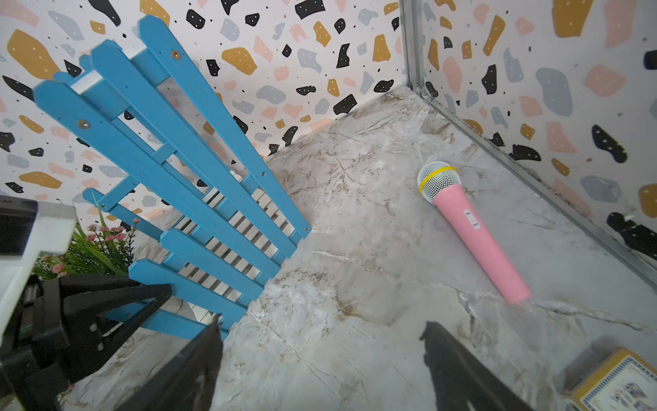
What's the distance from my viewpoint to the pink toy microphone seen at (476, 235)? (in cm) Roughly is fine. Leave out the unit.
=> 26
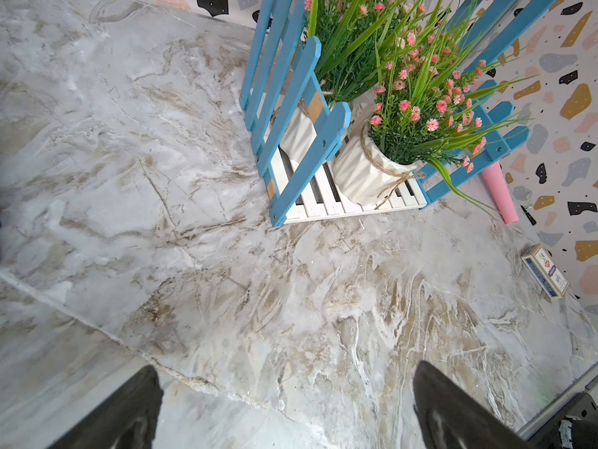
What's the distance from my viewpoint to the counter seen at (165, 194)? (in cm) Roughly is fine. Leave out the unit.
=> 28
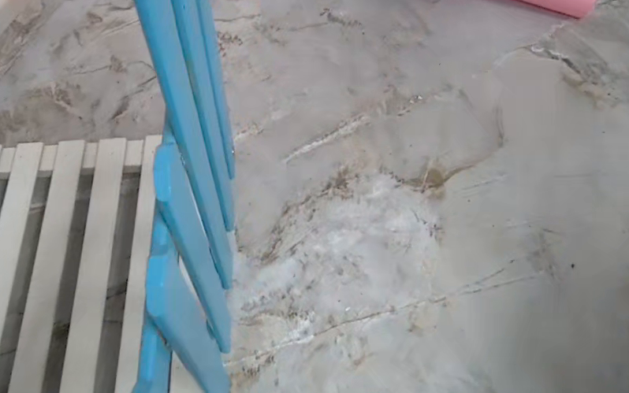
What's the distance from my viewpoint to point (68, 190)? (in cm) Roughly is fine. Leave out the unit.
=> 34
